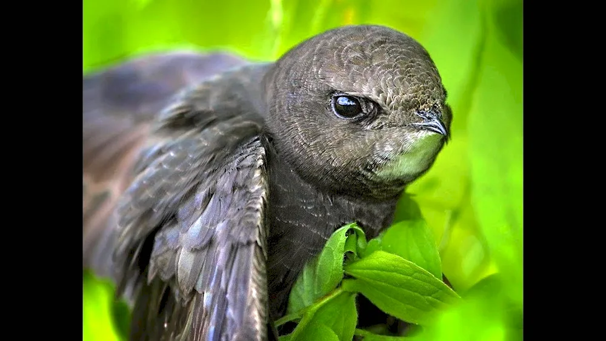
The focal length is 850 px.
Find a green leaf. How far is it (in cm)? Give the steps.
Position in the image: (399, 287)
Opposite edges: (346, 266), (446, 305)
Size in pixels = √((446 − 346)² + (305 − 266)²) = 107 px
Real size ≈ 2.1 cm
Depth = focal length × real size / size in pixels = 850 × 2.1 / 107 = 16.7 cm
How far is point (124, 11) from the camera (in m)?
0.180
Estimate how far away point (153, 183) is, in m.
0.189
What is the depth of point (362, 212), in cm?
19.4
